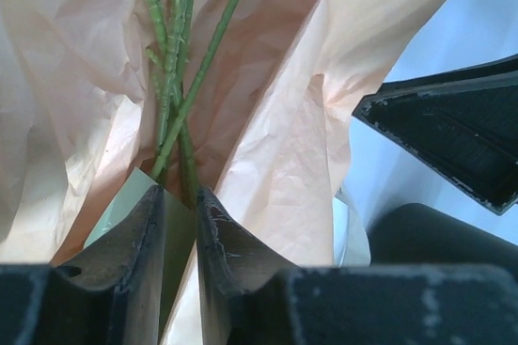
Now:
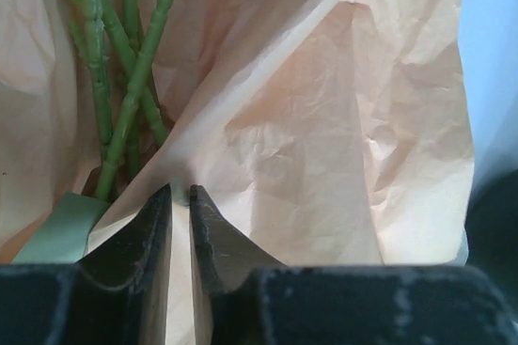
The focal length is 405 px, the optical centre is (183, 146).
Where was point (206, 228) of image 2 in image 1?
on the gripper
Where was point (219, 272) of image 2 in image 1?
on the gripper
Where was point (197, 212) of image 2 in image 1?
on the gripper
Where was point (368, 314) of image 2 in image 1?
on the gripper
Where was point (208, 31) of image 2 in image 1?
[214, 86]
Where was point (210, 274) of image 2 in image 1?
on the gripper
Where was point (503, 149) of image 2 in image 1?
[394, 191]
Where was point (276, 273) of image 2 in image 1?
on the gripper
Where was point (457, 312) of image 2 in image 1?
on the gripper
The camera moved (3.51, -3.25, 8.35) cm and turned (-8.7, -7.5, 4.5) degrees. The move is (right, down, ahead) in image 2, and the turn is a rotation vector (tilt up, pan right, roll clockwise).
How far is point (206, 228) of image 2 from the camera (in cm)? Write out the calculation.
Same point in image 1: it moves with the camera, so can't triangulate
Estimated depth ≈ 10.0 cm
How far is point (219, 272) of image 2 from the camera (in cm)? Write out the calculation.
Same point in image 1: it moves with the camera, so can't triangulate
Estimated depth ≈ 7.2 cm
